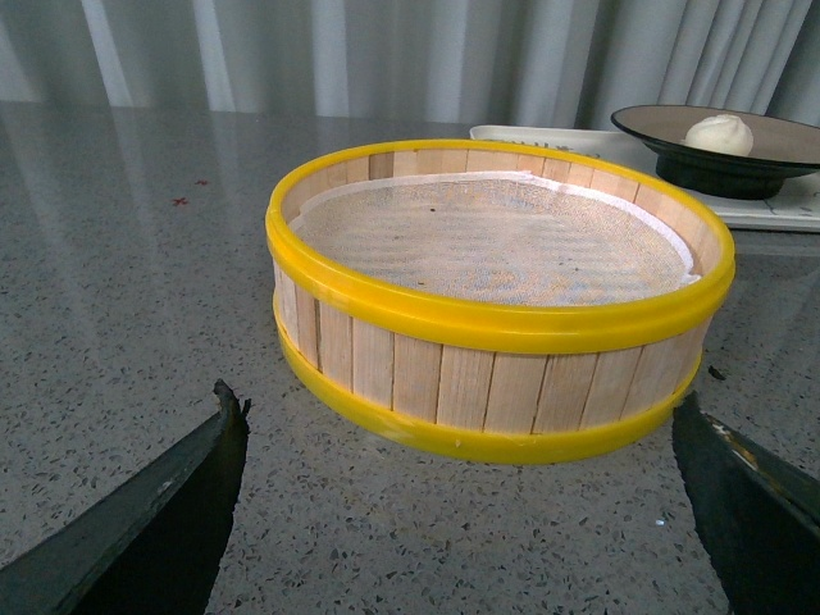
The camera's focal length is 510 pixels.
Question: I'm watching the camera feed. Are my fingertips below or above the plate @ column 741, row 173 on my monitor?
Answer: The fingertips appear below the plate @ column 741, row 173 in the 2D image.

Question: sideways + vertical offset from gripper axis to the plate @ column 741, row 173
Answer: The gripper should go 27.0cm to the right and 4.0cm down.

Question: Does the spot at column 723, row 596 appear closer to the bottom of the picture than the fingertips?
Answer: Yes.

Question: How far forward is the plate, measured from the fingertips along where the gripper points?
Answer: It's 35.0cm.

